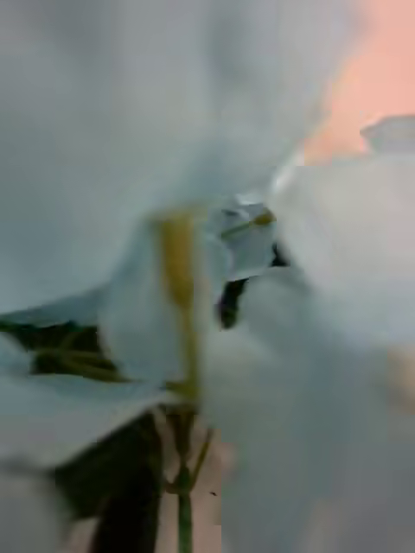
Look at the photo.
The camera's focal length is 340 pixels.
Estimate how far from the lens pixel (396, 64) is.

Approximately 153 mm

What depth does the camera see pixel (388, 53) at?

Approximately 153 mm

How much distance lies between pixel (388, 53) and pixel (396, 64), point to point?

Approximately 6 mm

